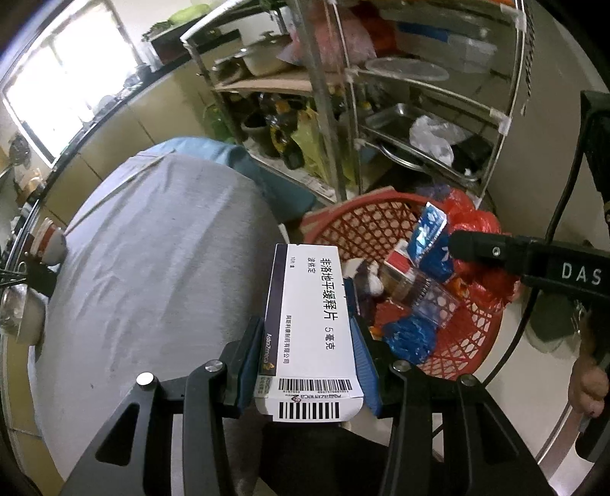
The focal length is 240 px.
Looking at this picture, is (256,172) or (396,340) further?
(256,172)

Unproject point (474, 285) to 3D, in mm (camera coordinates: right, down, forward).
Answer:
(109, 15, 121)

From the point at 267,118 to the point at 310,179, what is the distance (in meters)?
0.368

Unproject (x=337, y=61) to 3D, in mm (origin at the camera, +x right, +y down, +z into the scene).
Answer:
(68, -406, 343)

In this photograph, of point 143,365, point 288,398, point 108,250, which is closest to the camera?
point 288,398

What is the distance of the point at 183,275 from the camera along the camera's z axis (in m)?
0.220

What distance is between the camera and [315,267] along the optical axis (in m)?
0.150

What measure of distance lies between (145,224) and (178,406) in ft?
1.058

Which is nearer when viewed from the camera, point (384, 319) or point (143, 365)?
point (143, 365)

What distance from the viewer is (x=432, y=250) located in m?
0.226

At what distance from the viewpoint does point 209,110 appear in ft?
4.010

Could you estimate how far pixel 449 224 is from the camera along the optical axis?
5.37 inches

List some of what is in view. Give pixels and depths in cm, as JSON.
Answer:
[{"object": "table", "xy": [145, 267], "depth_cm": 24.9}, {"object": "white medicine box", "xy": [310, 324], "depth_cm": 11.4}]

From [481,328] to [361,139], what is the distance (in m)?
0.482

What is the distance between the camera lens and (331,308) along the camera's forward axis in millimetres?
123

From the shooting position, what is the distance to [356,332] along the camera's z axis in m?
0.106

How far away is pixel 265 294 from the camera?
220 millimetres

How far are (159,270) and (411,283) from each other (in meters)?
0.310
